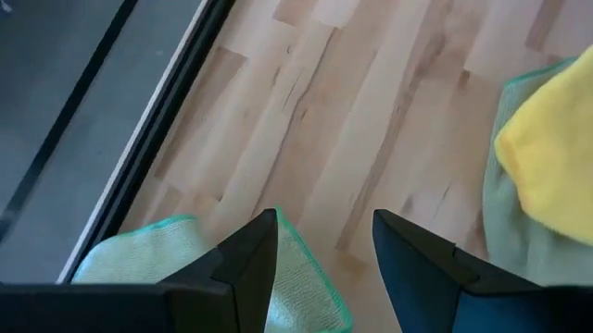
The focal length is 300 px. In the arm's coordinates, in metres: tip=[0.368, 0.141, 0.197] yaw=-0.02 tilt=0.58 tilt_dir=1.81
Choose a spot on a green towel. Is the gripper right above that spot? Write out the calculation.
Green towel: pixel (167, 254)
Where the gripper would land: (342, 228)
Gap right in the picture: about -0.139 m
Gap up in the picture: about -0.022 m
Picture right, in the arm's axes = (cos(yaw), sin(yaw)) = (cos(-0.02), sin(-0.02)) = (1.000, -0.020)
Picture up, in the arm's axes = (-sin(yaw), cos(yaw)) = (0.020, 1.000)
Move = gap right * picture right + gap up * picture up = -0.139 * (1.000, -0.020) + (-0.022) * (0.020, 1.000) = (-0.139, -0.019) m
New position = tip + move = (0.368, 0.141) + (-0.139, -0.019) = (0.229, 0.122) m
Distance to move = sqrt((-0.139)^2 + (-0.019)^2) = 0.140 m
Lined up (within 0.02 m)? 0.140 >= 0.02, so no
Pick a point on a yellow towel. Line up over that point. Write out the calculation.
Yellow towel: pixel (551, 158)
Where the gripper would land: (342, 228)
Gap right in the picture: about 0.159 m
Gap up in the picture: about 0.049 m
Picture right, in the arm's axes = (cos(yaw), sin(yaw)) = (cos(-0.02), sin(-0.02)) = (1.000, -0.020)
Picture up, in the arm's axes = (-sin(yaw), cos(yaw)) = (0.020, 1.000)
Move = gap right * picture right + gap up * picture up = 0.159 * (1.000, -0.020) + 0.049 * (0.020, 1.000) = (0.160, 0.046) m
New position = tip + move = (0.368, 0.141) + (0.160, 0.046) = (0.528, 0.187) m
Distance to move = sqrt(0.160^2 + 0.046^2) = 0.166 m
Lined up already (within 0.02 m)? 0.166 >= 0.02, so no
